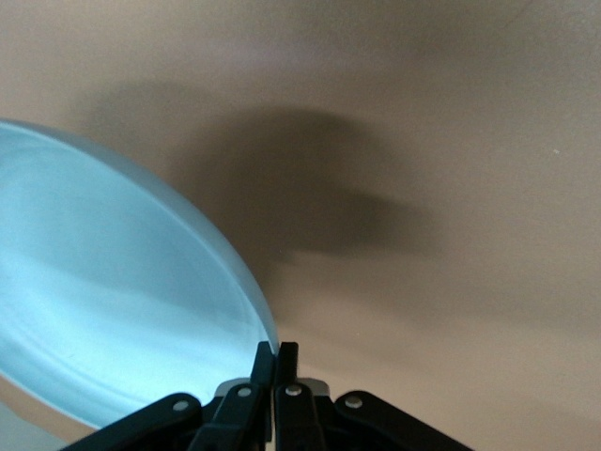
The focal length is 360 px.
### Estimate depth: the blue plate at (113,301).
19.4cm.

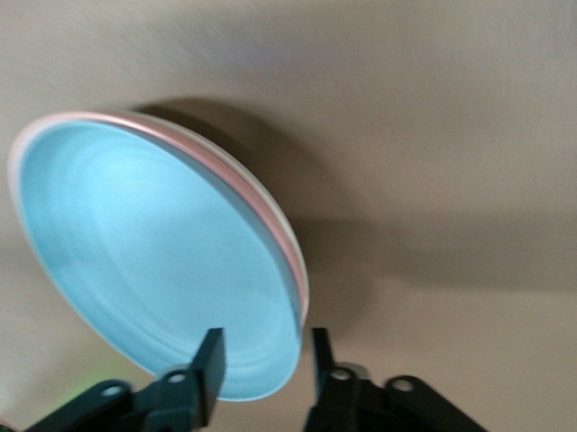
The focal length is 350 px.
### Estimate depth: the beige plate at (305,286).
17.3cm.

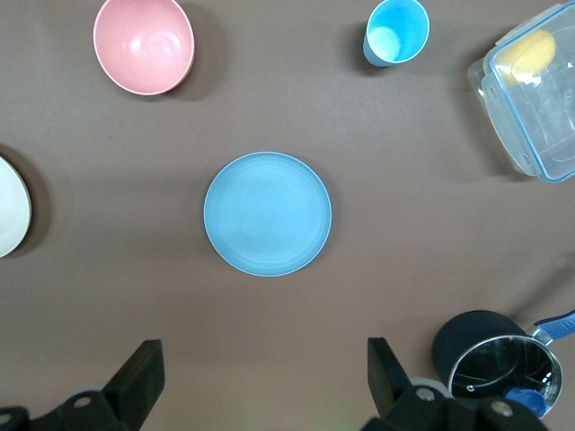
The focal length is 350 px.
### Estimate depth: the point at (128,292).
60.2cm.

